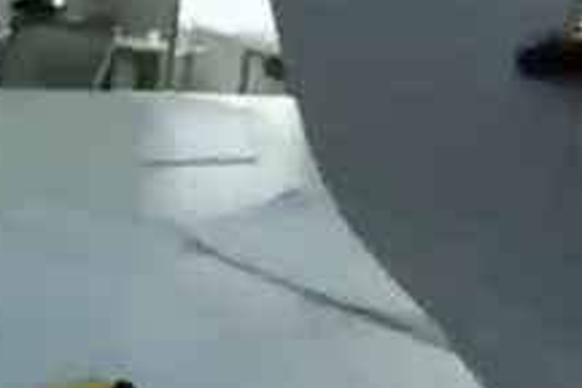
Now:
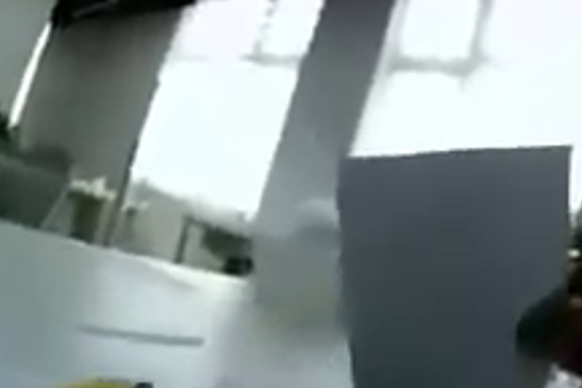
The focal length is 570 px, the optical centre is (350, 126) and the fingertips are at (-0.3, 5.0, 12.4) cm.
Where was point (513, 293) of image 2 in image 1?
[506, 32]
